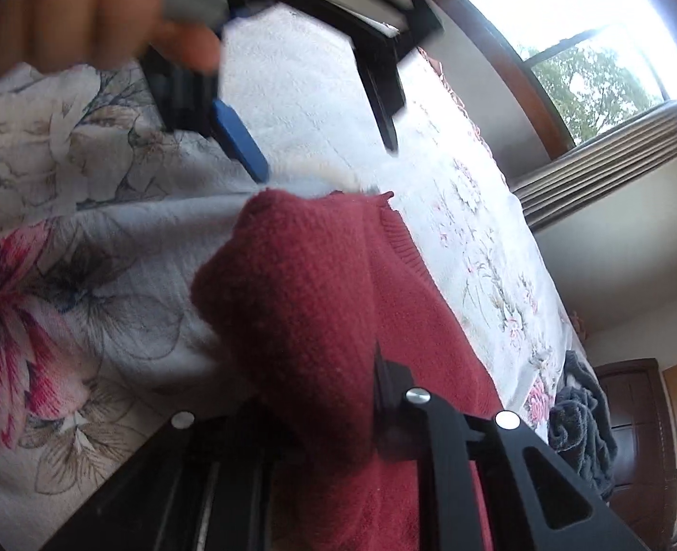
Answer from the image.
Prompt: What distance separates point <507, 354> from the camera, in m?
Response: 0.439

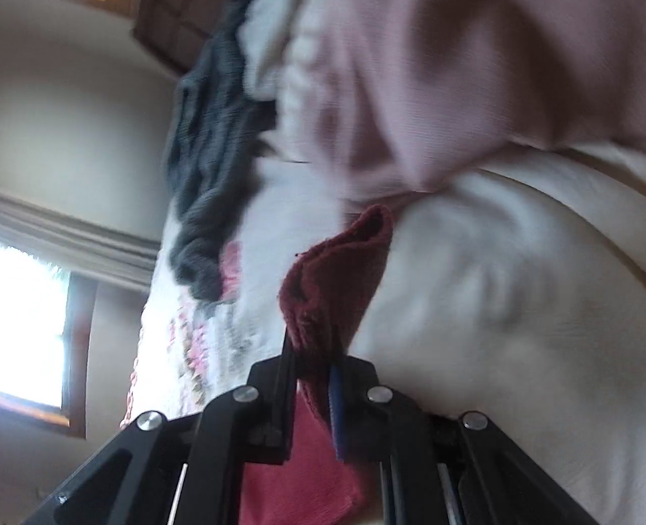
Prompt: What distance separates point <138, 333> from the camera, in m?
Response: 1.778

